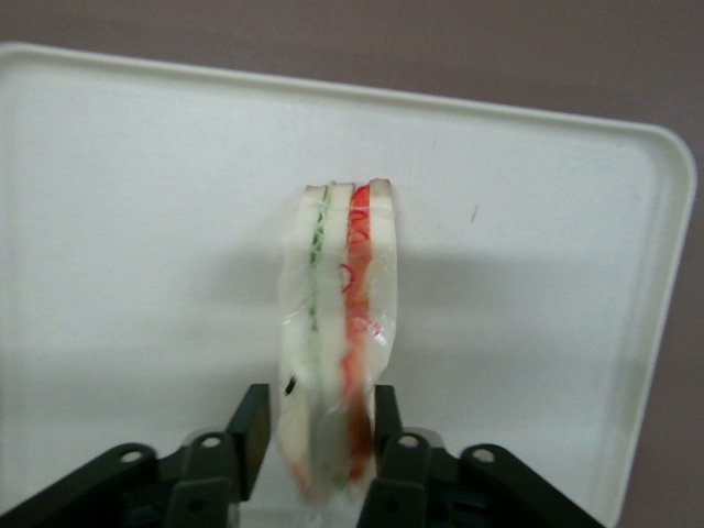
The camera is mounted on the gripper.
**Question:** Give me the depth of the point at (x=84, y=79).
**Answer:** approx. 21.1 centimetres

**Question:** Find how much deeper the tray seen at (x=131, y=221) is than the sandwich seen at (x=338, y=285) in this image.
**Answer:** approx. 4.8 centimetres

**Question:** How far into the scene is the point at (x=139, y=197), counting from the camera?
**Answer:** approx. 22.3 centimetres

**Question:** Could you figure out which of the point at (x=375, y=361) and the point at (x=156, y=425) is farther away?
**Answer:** the point at (x=156, y=425)

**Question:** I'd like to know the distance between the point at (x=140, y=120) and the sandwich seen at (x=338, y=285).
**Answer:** approx. 13.8 centimetres

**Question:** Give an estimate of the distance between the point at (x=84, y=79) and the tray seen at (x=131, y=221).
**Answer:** approx. 7.2 centimetres

